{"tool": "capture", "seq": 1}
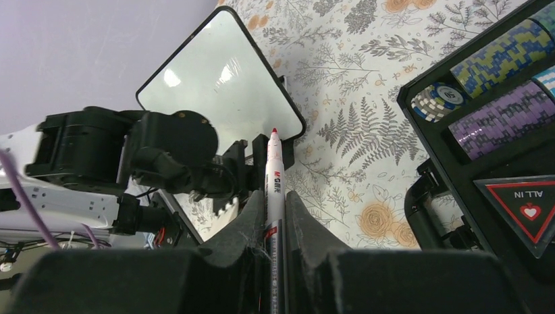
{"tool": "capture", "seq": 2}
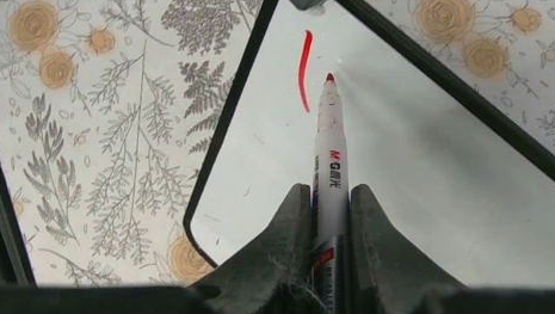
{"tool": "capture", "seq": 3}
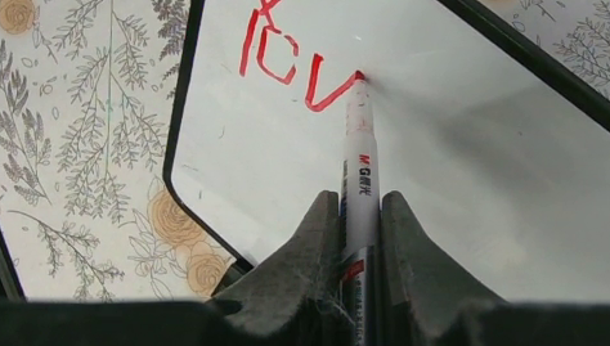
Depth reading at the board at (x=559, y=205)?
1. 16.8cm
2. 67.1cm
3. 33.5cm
1
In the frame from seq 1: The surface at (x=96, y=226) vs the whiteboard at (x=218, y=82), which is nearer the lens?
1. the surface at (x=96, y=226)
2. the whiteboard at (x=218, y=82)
2
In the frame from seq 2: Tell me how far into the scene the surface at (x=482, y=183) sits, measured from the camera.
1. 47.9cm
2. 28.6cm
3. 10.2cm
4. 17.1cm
4
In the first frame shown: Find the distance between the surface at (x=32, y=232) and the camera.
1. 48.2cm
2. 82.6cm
2
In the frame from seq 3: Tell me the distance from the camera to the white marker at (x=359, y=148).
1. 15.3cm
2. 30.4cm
1
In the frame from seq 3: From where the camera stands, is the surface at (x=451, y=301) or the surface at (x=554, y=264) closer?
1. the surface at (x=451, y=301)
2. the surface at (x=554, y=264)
1
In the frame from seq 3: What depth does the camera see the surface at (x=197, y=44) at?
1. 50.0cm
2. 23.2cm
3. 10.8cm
2
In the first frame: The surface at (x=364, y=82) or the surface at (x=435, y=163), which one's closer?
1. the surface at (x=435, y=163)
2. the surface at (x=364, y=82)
1
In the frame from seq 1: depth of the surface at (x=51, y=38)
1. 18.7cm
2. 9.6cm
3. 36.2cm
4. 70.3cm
4
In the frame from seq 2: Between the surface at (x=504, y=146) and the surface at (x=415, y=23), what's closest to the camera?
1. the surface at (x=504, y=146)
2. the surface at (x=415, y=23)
1
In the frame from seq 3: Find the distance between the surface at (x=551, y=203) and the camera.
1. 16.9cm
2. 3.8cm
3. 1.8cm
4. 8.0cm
1
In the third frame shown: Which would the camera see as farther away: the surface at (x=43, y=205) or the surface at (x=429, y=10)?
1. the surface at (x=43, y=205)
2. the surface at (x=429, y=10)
1
